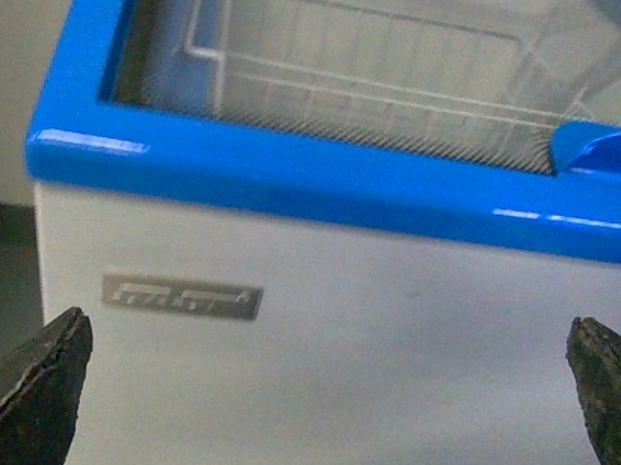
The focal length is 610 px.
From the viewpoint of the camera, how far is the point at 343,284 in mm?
274

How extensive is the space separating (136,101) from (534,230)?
17.6 centimetres

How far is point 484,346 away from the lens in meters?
0.316

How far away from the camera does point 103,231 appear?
0.795ft

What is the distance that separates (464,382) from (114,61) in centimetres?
24.4

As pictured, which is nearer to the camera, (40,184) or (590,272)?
(40,184)

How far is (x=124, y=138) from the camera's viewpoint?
0.716 ft

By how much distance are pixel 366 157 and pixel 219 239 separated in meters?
0.069

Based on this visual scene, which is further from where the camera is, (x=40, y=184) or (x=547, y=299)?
(x=547, y=299)

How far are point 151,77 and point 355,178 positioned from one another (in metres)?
0.108

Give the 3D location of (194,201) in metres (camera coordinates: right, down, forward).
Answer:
(-0.045, -0.012, 0.233)

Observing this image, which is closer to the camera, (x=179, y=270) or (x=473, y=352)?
(x=179, y=270)

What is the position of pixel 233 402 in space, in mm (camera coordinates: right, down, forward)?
(-43, 93, 334)

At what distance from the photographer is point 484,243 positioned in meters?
0.260

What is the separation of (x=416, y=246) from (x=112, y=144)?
0.432 feet

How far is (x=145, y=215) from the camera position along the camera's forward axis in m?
0.238

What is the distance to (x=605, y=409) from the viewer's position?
0.093m

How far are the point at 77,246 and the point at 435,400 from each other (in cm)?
21.5

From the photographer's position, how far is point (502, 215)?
0.819ft

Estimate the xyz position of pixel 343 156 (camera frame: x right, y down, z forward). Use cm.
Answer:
(1.3, -3.0, 24.0)

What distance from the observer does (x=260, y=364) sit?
1.023ft
